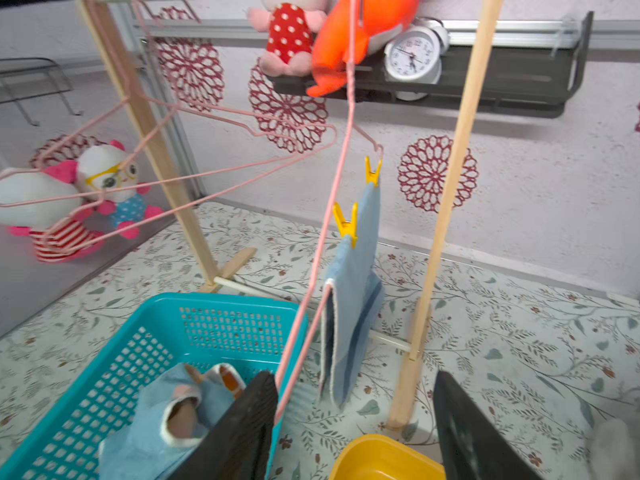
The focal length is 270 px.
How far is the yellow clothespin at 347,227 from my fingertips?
~21.0cm.
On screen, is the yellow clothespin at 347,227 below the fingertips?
No.
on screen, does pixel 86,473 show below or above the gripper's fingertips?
Below.
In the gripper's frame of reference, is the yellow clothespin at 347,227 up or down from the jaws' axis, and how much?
Down by 3.7cm.
